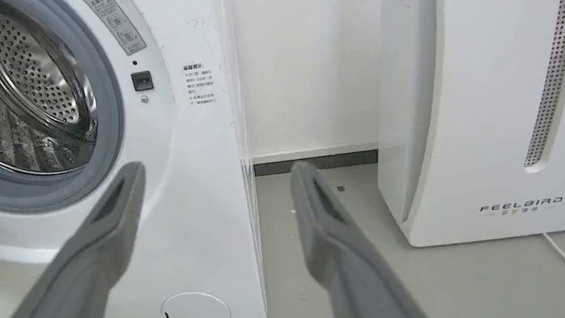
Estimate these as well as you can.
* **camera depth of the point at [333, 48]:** 92.1cm.
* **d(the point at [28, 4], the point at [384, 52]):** 61.7cm.
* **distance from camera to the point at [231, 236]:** 50.6cm.
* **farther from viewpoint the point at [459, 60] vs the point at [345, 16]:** The point at [345, 16].
